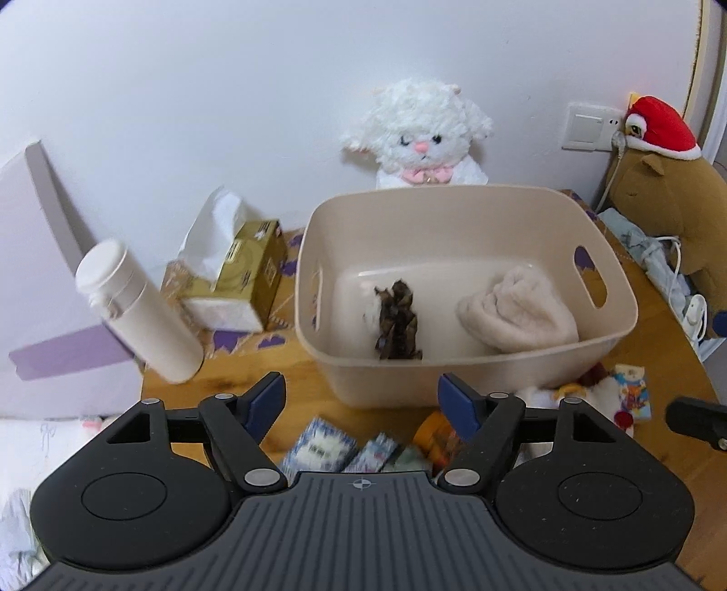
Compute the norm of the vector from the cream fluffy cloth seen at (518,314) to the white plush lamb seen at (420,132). It comes to 20.6 cm.
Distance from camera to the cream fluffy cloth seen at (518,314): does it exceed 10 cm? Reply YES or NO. YES
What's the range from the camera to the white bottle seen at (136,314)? It's roughly 25.8 cm from the lens.
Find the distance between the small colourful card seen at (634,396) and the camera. About 26.7 cm from the camera.
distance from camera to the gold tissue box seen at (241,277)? The camera is 35.4 cm from the gold tissue box seen at (241,277).
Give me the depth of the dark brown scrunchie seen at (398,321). About 32.9 cm.
